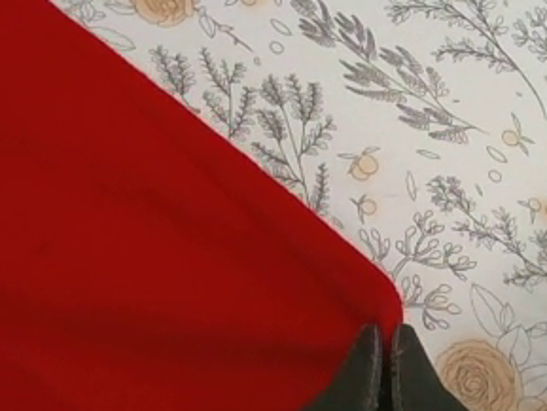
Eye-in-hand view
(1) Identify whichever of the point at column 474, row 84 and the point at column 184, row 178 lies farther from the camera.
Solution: the point at column 474, row 84
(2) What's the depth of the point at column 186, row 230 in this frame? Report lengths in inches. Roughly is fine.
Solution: 11 inches
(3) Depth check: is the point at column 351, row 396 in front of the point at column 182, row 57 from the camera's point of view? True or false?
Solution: true
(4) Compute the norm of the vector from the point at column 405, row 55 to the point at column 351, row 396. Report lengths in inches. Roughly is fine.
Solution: 11 inches
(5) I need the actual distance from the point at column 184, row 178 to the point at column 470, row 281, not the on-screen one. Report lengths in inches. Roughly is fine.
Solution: 5 inches
